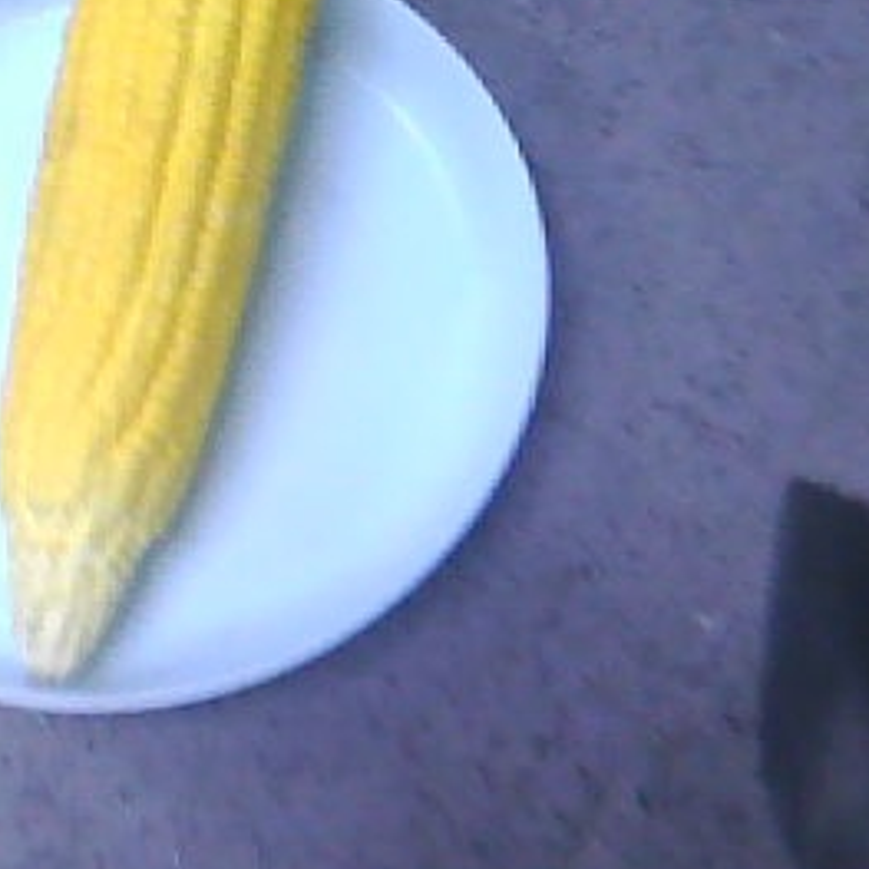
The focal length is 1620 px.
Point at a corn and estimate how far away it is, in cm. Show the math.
Location: (196, 1)
Edges: (31, 225), (253, 273)
Size in pixels = √((253 − 31)² + (273 − 225)²) = 227 px
Physical size ≈ 4.6 cm
Distance from the camera = focal length × physical size ÷ size in pixels = 1620 × 4.6 ÷ 227 = 32.8 cm
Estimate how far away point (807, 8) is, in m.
0.39
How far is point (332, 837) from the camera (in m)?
0.32
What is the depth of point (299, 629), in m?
0.32
